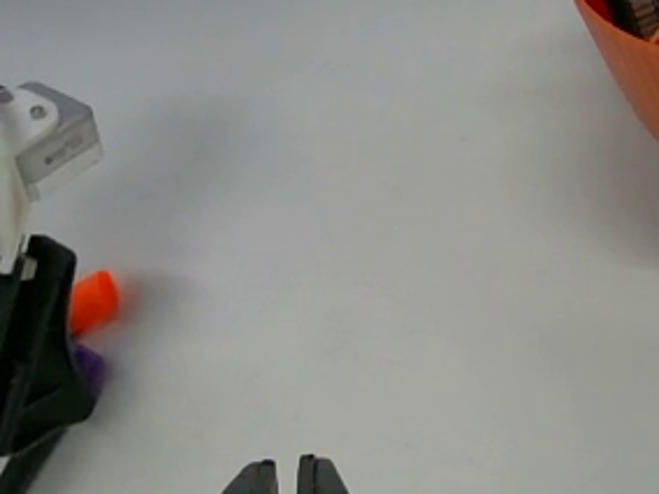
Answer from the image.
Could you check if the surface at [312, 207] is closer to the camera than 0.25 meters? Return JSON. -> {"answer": false}
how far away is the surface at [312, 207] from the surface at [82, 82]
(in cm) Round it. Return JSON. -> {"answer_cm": 25}
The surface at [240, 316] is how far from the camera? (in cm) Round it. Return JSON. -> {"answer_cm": 44}
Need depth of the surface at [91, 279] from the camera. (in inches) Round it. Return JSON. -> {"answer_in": 20}
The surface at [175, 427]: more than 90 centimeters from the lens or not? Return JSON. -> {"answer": false}
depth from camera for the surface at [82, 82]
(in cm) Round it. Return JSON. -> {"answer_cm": 62}
